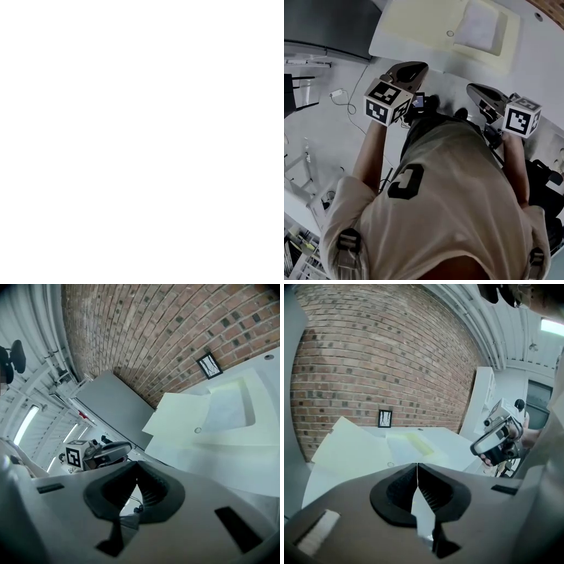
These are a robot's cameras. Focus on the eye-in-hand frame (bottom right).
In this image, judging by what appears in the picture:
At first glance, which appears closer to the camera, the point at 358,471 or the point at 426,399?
the point at 358,471

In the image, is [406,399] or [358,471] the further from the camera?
[406,399]

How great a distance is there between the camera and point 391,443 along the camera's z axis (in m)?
0.469

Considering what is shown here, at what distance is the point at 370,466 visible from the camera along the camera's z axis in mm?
275

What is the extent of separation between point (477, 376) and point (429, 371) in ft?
3.519

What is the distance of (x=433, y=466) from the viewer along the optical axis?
3.92 inches

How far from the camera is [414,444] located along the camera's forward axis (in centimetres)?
52.1

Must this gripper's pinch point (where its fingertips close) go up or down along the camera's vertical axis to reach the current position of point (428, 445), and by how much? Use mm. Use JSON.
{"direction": "down", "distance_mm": 76}

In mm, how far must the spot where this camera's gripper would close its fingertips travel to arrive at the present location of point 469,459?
567

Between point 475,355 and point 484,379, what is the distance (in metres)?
0.536

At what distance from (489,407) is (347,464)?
236.2 centimetres

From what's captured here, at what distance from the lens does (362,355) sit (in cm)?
37.6

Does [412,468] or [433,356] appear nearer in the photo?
[412,468]

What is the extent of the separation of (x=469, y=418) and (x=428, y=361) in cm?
116.0

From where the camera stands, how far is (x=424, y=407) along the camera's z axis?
0.889m

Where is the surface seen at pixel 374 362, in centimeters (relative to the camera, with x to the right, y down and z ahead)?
(-34.6, -45.1, 44.6)

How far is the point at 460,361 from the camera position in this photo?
3.240 feet

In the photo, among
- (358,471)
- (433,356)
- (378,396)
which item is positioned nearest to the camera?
(358,471)

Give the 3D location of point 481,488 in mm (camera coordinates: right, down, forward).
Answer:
(45, 49, 47)

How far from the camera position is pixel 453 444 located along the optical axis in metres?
0.700

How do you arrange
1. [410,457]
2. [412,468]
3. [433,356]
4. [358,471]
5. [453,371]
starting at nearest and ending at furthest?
[412,468] < [358,471] < [410,457] < [433,356] < [453,371]

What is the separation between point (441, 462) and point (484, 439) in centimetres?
33.1

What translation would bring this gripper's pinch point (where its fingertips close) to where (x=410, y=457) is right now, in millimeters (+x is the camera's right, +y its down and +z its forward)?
(-63, 121, 290)

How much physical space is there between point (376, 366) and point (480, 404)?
1.517m

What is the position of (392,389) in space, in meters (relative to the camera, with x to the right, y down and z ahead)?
(-0.252, -0.285, 0.611)

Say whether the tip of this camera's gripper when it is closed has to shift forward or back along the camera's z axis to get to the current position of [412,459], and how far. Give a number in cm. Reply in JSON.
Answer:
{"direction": "forward", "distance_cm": 27.9}

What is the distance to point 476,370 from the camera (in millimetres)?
1331
